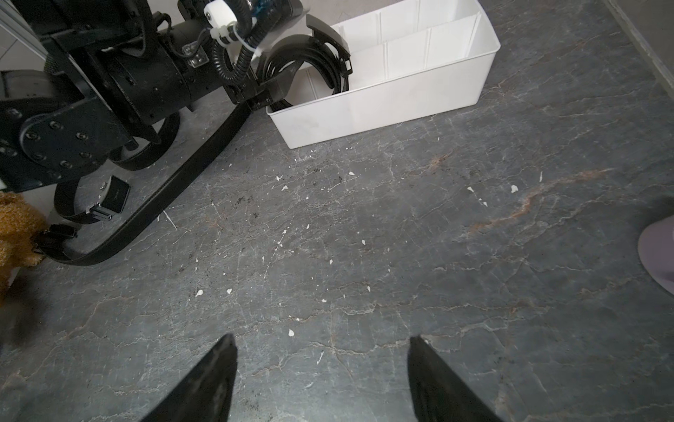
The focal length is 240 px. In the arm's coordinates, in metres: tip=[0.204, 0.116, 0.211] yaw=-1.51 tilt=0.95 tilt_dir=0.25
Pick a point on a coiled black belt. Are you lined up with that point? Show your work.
Coiled black belt: pixel (310, 55)
Spot straight below the gripper: (374, 341)
Offset right in the picture: about -0.042 m
Offset up in the picture: about 0.301 m
Picture right, in the arm's axes = (cos(yaw), sin(yaw)) = (cos(-1.51), sin(-1.51)) = (0.061, -0.998)
Picture up, in the arm's axes = (-sin(yaw), cos(yaw)) = (0.998, 0.061)
Move = offset right * picture right + offset up * picture up = -0.042 * (0.061, -0.998) + 0.301 * (0.998, 0.061) = (0.298, 0.060) m
Target = tip + move = (0.204, 0.116) + (0.298, 0.060) = (0.502, 0.176) m
Distance to move = sqrt(0.298^2 + 0.060^2) = 0.304 m
Lined up (within 0.02 m)? 0.304 >= 0.02, so no
